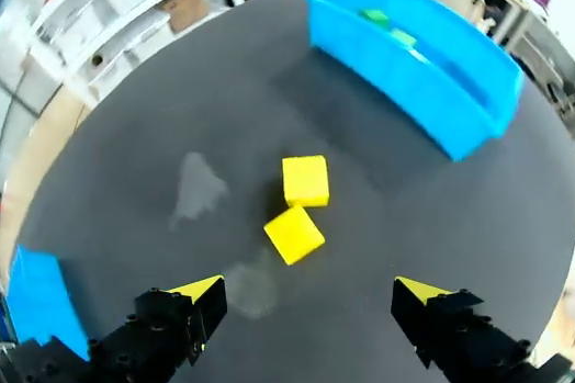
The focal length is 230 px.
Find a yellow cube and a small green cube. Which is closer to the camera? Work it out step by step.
Yellow cube: pixel (293, 234), depth ~ 15.3 cm
Small green cube: pixel (398, 34), depth ~ 21.0 cm
Depths: 15.3 < 21.0
Closer to the camera: yellow cube
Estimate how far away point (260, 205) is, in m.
0.190
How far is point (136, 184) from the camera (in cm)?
19.3
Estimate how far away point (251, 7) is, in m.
0.279
